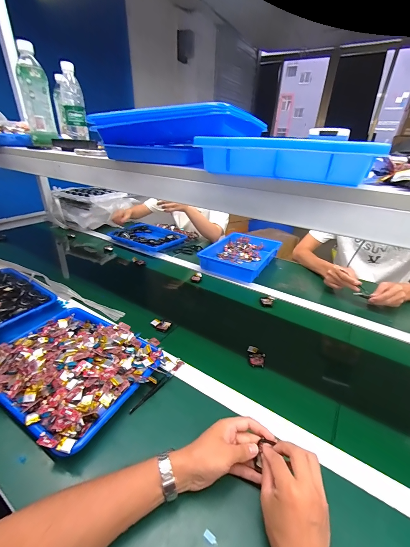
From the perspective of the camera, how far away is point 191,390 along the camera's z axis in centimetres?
50.8

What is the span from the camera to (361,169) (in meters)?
0.268

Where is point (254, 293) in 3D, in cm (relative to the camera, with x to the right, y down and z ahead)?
(16.4, 6.7, 82.4)

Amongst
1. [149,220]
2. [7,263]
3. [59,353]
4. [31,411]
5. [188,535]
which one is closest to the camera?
[188,535]

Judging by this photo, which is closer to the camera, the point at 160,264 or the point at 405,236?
the point at 405,236

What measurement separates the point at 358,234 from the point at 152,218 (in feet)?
4.106

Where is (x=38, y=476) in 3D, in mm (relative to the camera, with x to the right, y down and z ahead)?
(-378, 461, 566)

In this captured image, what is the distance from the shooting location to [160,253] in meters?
1.050

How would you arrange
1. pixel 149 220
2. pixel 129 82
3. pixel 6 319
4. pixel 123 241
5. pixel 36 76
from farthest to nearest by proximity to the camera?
1. pixel 129 82
2. pixel 149 220
3. pixel 123 241
4. pixel 6 319
5. pixel 36 76

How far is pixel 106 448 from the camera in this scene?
1.397 feet

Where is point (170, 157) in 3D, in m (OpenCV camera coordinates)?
(-0.056, -0.189, 0.404)

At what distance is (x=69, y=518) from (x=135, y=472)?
0.078 m

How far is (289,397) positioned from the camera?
0.524m

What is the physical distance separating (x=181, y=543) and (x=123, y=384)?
0.236 metres

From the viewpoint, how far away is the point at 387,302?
2.430 ft

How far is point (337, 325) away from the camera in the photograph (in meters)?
0.729

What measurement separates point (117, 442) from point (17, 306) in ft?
1.545

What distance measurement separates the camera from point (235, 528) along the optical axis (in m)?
0.331

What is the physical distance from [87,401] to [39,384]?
99 millimetres

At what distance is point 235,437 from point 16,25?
5.366 feet

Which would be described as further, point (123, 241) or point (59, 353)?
point (123, 241)

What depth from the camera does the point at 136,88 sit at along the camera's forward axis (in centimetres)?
223.7

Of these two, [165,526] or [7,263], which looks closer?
[165,526]
